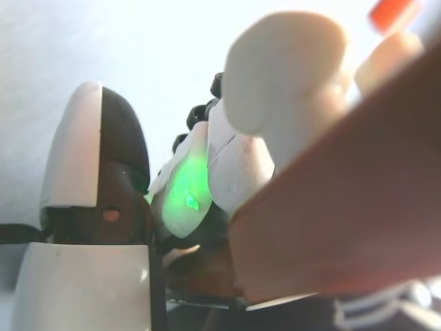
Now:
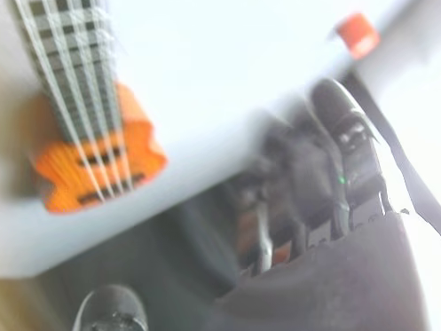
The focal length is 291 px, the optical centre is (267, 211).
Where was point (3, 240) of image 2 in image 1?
out of view
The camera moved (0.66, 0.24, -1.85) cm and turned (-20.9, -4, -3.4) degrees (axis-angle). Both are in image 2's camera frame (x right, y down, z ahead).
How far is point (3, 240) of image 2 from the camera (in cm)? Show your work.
In image 1: out of view, so can't triangulate
Depth by eye: about 32.1 cm
